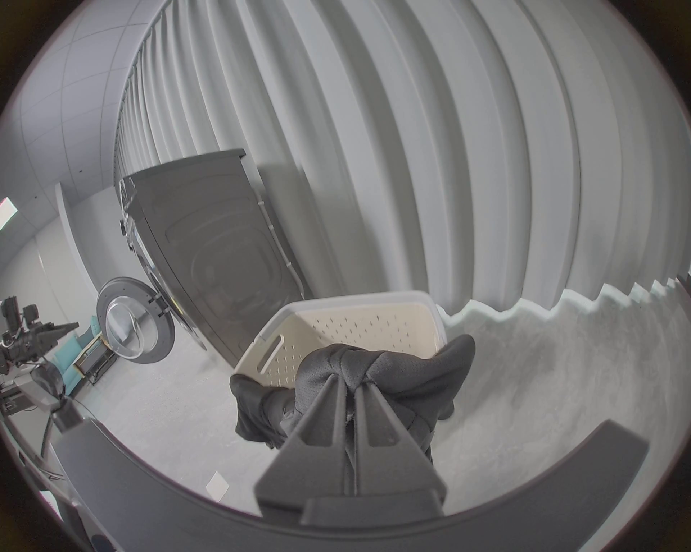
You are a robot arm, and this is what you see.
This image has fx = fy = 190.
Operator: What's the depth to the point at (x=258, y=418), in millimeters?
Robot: 246
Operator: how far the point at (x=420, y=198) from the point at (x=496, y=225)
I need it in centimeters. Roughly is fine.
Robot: 26
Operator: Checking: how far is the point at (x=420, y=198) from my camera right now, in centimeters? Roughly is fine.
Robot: 57
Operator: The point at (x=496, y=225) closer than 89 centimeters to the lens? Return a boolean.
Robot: true
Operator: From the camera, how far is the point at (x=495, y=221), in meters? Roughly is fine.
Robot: 0.48
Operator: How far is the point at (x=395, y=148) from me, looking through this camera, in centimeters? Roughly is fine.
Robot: 50
